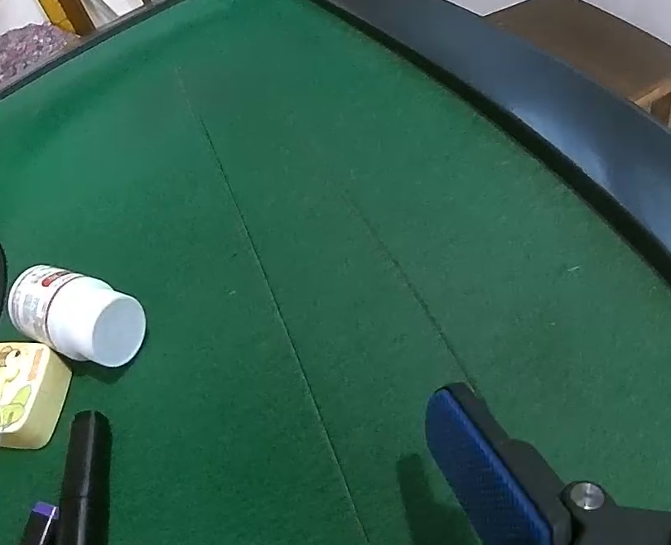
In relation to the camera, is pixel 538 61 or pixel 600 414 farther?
pixel 538 61

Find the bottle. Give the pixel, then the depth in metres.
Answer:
[79, 315], 0.173 metres

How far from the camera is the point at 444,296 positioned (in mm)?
183

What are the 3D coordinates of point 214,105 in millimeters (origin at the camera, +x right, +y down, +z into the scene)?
(-78, -111, 319)

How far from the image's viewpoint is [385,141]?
0.815 ft

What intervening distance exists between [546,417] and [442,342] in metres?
0.04

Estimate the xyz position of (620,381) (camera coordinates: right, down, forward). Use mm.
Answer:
(94, 35, 144)

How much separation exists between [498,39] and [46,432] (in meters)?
0.31

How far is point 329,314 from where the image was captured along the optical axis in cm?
18.9

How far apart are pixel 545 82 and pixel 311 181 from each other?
0.13m

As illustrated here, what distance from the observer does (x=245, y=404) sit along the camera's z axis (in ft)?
0.56

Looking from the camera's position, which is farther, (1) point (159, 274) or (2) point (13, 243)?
(2) point (13, 243)

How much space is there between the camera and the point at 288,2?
0.41 m

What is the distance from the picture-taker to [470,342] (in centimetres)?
16.8

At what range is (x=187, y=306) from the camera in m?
0.21

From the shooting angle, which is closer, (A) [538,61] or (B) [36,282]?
(B) [36,282]

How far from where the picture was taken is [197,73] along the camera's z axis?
1.186 ft

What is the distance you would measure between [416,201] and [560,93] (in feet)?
0.33
